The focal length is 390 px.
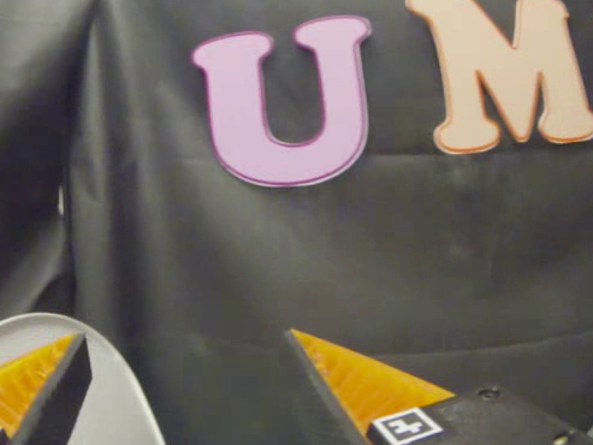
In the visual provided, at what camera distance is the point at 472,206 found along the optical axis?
54.5 centimetres

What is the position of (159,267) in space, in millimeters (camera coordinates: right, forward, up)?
(-217, 598, -88)

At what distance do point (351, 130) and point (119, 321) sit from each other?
1.677 ft

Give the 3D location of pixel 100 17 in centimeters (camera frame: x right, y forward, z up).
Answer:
(-39.5, 63.0, 49.5)

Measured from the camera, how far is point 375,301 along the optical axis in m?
0.562

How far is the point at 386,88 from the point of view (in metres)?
0.556

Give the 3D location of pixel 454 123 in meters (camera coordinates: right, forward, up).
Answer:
(0.250, 0.542, 0.158)

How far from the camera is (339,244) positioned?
1.878 ft

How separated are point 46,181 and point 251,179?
0.344 m

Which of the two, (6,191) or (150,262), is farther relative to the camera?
(150,262)

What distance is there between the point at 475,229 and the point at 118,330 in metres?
0.593

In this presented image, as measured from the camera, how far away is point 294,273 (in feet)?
1.895

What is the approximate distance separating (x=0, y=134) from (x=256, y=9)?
0.503m

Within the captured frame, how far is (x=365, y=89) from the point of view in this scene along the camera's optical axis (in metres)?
0.560

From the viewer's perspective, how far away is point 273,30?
583 millimetres

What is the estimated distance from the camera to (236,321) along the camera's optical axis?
0.586m

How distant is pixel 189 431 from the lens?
1.919 feet

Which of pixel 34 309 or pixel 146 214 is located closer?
pixel 34 309

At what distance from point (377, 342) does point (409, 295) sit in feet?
0.303

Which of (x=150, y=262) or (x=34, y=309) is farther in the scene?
(x=150, y=262)

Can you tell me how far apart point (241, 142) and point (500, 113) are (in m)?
0.429
